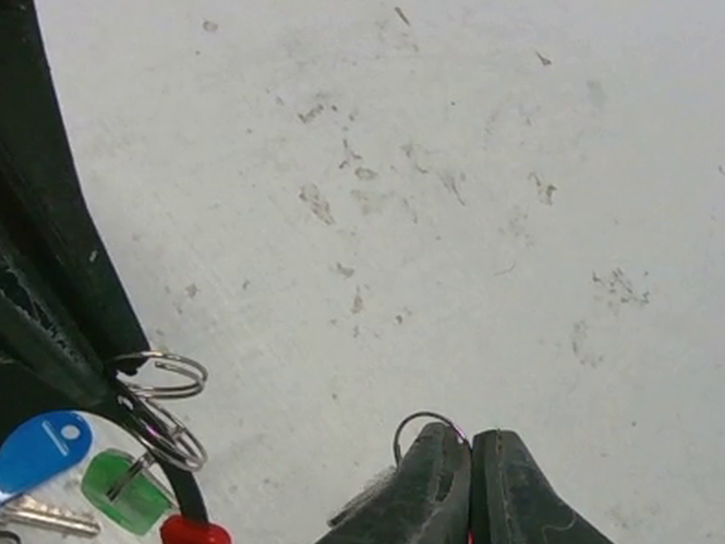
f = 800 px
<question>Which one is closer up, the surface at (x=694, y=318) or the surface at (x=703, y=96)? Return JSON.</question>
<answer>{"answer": "surface at (x=694, y=318)"}</answer>
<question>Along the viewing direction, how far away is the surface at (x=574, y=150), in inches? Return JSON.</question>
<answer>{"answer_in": 18.2}</answer>
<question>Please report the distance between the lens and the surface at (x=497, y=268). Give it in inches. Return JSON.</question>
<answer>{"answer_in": 15.8}</answer>
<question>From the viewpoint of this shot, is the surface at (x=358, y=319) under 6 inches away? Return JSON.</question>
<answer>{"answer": false}</answer>
